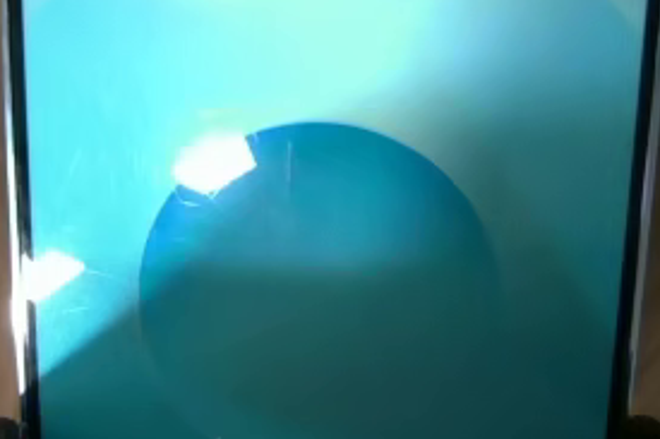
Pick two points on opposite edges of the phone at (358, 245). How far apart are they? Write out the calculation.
True span ≈ 6.7 cm
Endpoints: (15, 245), (644, 245)
Span in pixels = 644 − 15 = 629 px
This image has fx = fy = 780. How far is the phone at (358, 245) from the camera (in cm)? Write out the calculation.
Distance from the camera = focal length × true span / span in pixels = 780 × 6.7 / 629 = 8.3 cm
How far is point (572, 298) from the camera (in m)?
0.082
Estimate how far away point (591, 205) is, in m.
0.081
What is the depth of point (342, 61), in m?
0.079
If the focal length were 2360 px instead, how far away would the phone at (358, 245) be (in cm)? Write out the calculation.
Distance from the camera = focal length × true span / span in pixels = 2360 × 6.7 / 629 = 25.1 cm
